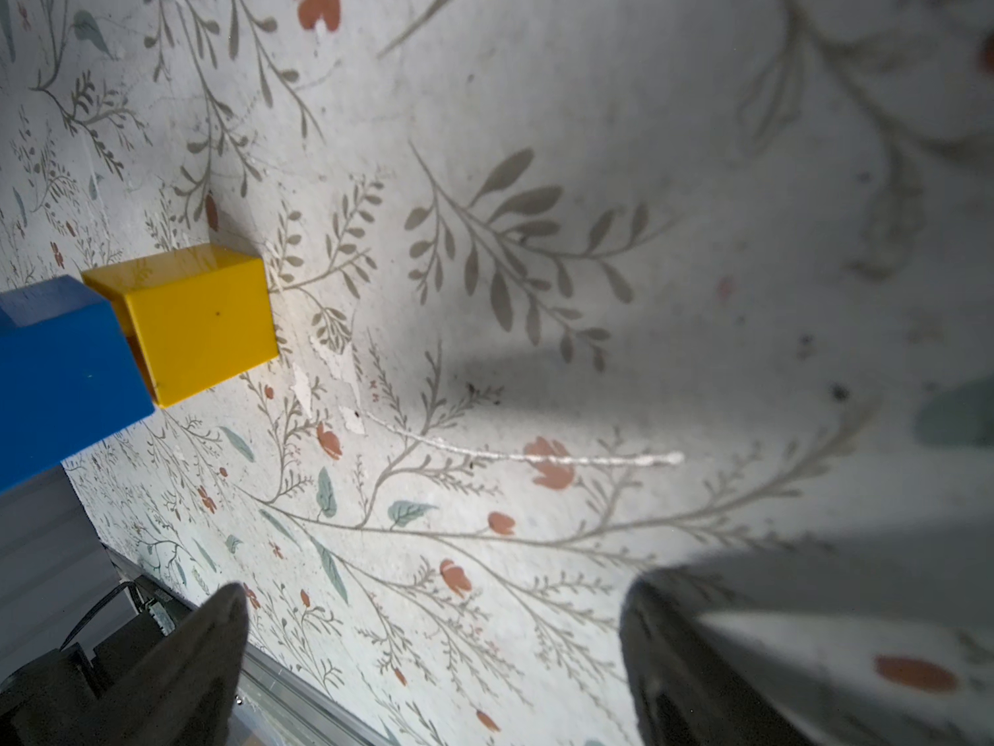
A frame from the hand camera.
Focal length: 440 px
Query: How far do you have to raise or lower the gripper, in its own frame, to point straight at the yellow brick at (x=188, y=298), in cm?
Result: 4.6 centimetres up
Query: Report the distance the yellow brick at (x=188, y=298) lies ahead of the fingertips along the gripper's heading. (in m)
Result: roughly 0.054 metres
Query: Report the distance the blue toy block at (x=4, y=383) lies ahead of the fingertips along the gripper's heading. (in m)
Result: roughly 0.021 metres
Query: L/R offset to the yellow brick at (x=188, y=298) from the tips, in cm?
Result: 7.1 centimetres left
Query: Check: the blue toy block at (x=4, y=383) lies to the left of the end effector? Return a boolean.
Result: true
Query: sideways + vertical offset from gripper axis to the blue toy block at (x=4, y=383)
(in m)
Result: 0.096 metres left, 0.039 metres up
